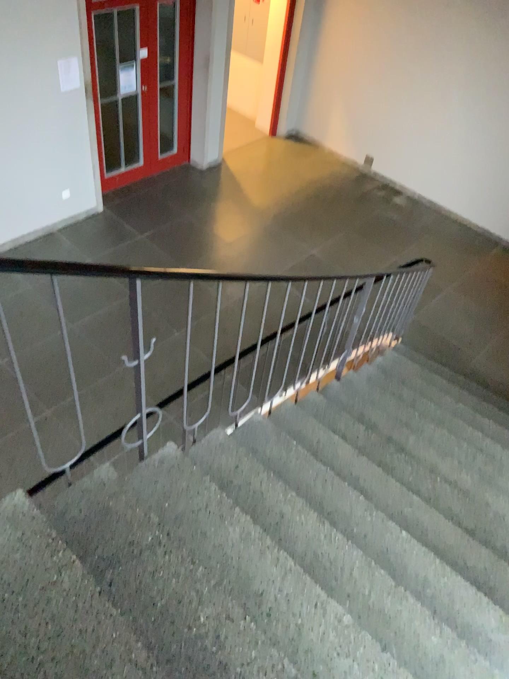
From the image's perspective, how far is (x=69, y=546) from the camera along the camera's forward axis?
1.68 meters

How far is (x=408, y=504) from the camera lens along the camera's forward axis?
9.00ft

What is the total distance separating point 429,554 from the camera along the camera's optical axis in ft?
8.00

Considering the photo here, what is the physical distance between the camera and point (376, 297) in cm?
380

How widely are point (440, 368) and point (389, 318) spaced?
41.9 inches

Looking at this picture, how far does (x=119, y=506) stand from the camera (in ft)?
6.22

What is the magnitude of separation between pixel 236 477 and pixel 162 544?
0.56 meters

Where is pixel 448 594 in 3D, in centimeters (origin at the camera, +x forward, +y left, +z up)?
(224, -77, -104)

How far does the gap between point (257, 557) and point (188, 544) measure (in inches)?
10.3

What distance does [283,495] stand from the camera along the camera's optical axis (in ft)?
7.84

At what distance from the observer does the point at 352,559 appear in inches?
86.5

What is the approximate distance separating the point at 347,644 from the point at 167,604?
0.60m

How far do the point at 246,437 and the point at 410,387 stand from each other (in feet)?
6.35

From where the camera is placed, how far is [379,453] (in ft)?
10.1

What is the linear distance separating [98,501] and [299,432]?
1.29m

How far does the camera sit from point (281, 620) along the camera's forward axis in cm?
181

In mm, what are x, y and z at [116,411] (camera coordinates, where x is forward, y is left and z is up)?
(4492, 1092, -628)

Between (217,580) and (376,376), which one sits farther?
(376,376)

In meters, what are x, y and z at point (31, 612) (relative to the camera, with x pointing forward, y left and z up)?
(1.47, 0.58, -0.73)
